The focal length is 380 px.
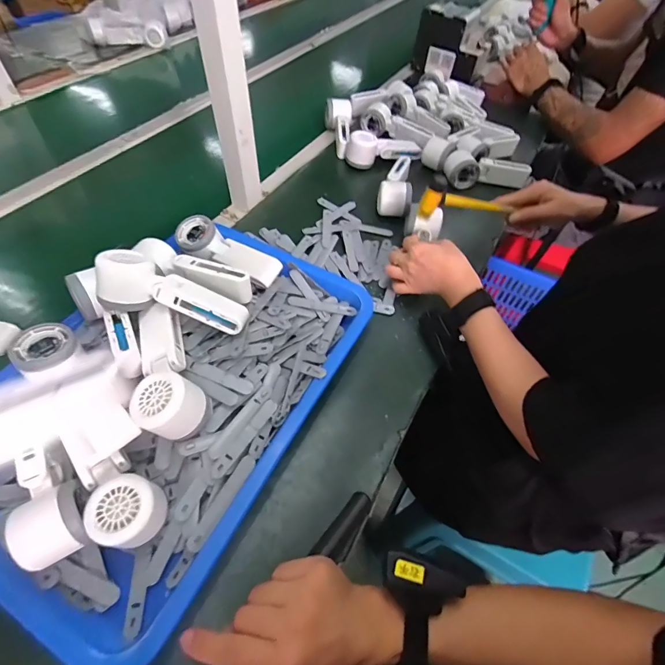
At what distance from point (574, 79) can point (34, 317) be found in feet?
5.448

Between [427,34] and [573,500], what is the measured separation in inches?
47.71

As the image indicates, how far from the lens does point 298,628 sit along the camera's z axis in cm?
28.7

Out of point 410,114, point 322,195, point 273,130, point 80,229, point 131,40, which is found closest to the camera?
point 322,195

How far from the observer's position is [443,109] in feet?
2.975

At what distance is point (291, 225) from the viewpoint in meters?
0.671

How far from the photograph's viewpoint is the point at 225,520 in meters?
0.361

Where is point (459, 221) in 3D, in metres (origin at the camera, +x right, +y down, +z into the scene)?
(0.228, -0.198, 0.681)

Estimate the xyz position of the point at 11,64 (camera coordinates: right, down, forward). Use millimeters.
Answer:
(-1072, -895, 1271)

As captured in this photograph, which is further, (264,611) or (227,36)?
(227,36)

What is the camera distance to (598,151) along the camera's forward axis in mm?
880

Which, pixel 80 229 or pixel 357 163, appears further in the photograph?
pixel 80 229

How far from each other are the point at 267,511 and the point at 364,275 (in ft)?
1.188

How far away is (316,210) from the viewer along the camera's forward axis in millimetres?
688

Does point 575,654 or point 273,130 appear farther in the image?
point 273,130

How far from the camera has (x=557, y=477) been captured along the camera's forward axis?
0.500m

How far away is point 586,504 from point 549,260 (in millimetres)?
922

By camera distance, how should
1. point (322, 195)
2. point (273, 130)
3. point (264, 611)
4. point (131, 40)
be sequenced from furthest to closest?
point (273, 130), point (131, 40), point (322, 195), point (264, 611)

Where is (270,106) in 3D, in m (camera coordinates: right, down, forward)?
(-0.303, -1.105, 1.857)

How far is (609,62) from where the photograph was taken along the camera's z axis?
1.082 m

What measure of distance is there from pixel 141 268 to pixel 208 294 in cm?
7.3

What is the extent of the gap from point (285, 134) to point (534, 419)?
1.933m

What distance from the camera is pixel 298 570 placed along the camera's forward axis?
32.6cm
